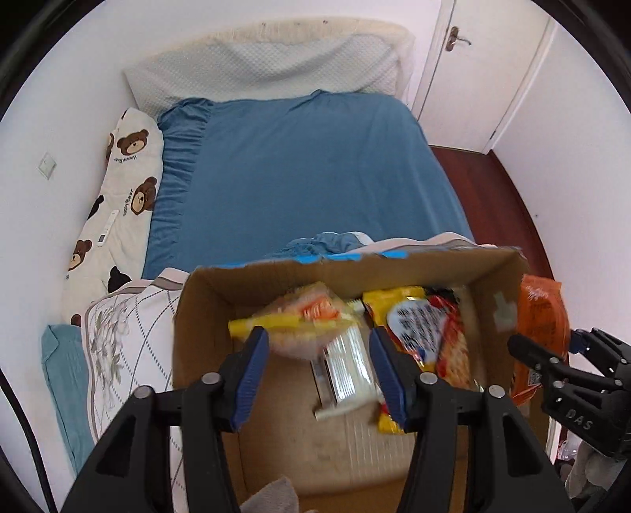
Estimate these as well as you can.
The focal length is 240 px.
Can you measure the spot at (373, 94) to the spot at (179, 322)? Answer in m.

1.385

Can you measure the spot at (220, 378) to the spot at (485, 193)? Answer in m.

1.982

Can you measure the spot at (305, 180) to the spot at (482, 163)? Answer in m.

1.755

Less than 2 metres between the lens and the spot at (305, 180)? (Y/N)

Y

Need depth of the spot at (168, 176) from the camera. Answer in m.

0.825

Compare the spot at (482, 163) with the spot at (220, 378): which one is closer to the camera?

spot at (220, 378)

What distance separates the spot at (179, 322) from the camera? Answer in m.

0.158

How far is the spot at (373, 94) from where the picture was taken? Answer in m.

1.043

